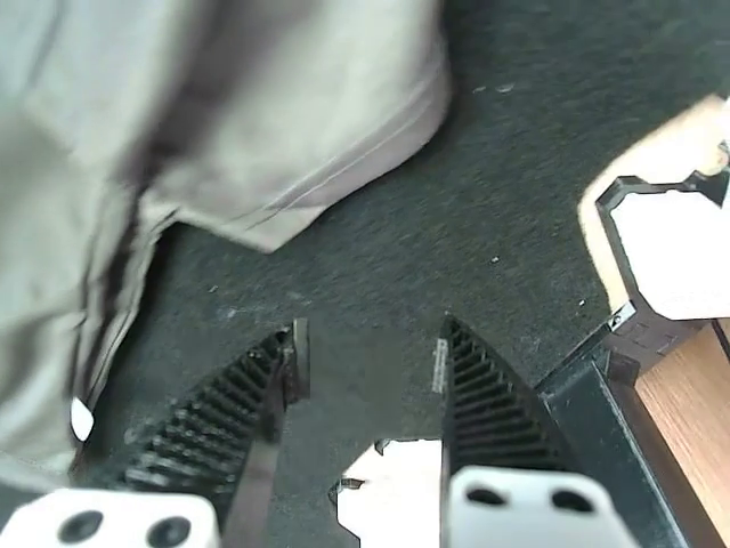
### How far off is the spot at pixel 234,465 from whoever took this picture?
It's about 8.7 centimeters away.

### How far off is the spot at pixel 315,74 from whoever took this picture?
It's about 16.6 centimeters away.

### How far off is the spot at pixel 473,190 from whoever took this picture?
It's about 18.4 centimeters away.

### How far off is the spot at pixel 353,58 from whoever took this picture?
It's about 16.3 centimeters away.

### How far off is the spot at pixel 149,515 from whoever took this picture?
It's about 7.2 centimeters away.

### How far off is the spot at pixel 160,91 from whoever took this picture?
It's about 16.7 centimeters away.

